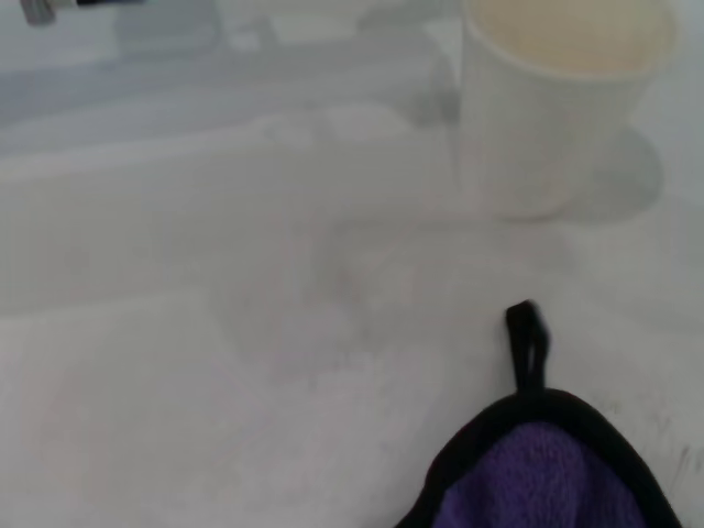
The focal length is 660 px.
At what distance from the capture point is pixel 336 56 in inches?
13.15

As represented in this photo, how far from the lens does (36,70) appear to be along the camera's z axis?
31.5cm

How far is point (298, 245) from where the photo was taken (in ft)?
0.894

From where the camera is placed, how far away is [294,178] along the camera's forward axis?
0.959ft

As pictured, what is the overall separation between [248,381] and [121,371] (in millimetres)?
44

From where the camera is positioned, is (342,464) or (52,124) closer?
(342,464)

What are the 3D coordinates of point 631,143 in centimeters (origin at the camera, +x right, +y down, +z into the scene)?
(12.3, -5.5, 30.4)

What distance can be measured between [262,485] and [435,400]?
6.5 centimetres

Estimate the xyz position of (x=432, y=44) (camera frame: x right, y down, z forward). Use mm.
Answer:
(37, -111, 337)

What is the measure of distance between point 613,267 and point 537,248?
3.0 cm

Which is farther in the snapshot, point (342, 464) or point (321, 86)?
point (321, 86)

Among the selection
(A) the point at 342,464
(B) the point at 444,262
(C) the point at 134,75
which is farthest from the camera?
(C) the point at 134,75

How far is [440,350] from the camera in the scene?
245 millimetres

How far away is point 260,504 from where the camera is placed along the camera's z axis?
0.705ft

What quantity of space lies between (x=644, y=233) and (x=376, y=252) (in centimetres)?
11.0

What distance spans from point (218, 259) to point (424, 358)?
0.092m

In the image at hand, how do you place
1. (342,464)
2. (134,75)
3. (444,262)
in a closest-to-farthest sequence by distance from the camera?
(342,464), (444,262), (134,75)

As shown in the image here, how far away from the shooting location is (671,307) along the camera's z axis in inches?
10.08

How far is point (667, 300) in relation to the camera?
0.258m

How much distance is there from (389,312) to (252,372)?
5.6 cm

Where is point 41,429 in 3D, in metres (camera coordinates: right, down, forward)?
(-0.106, 0.055, 0.224)

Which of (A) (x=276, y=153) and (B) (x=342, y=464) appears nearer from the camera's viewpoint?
(B) (x=342, y=464)

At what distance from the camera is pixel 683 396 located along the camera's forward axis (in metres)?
0.235
